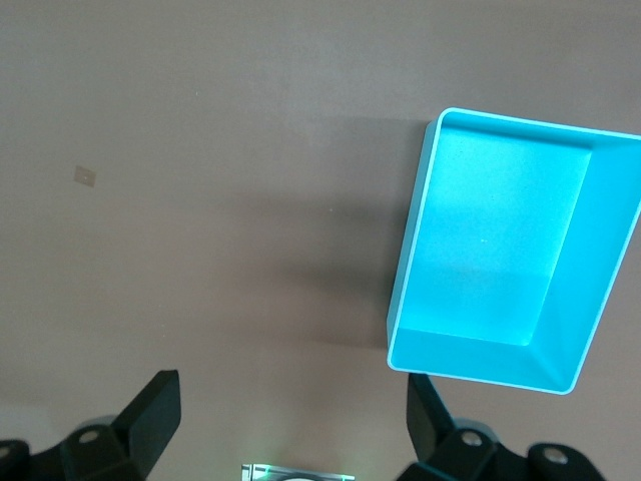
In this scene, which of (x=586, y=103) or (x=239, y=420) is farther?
(x=239, y=420)

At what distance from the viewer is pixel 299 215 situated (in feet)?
1.798

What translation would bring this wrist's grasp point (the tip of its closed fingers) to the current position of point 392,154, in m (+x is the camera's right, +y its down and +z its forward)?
(0.104, -0.177, 0.357)

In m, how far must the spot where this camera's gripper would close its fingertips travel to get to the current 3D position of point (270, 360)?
0.471

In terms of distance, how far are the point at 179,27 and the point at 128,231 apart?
288mm

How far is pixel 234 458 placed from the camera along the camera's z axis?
0.668m

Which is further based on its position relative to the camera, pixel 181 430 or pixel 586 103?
pixel 181 430

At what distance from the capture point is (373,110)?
50.6 centimetres

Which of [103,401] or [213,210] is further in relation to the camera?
[103,401]

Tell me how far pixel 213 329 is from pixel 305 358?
0.494 ft

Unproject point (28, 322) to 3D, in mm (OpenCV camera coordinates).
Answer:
(-471, 128, 614)

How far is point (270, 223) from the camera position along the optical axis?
0.553m

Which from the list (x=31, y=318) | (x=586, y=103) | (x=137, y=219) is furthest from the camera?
(x=31, y=318)

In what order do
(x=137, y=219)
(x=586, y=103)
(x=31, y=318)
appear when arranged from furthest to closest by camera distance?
(x=31, y=318) → (x=137, y=219) → (x=586, y=103)

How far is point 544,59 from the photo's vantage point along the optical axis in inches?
18.91

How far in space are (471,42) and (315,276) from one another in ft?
1.209

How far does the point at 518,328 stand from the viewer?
0.576 meters

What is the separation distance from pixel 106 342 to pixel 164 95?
15.54 inches

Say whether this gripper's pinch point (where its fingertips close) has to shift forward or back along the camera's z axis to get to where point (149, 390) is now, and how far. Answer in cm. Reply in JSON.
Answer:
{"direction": "back", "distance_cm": 3.3}

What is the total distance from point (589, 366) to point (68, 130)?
0.837 metres

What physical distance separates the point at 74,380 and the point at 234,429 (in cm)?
27.9

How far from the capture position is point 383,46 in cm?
48.5

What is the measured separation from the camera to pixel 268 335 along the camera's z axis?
601 mm

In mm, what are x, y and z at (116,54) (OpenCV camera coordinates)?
(-270, -245, 502)

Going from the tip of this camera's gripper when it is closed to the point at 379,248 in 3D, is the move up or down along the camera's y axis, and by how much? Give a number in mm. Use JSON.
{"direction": "up", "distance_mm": 51}

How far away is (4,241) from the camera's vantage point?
57.8 cm

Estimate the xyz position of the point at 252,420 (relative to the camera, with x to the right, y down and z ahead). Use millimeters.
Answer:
(-117, 298, 645)
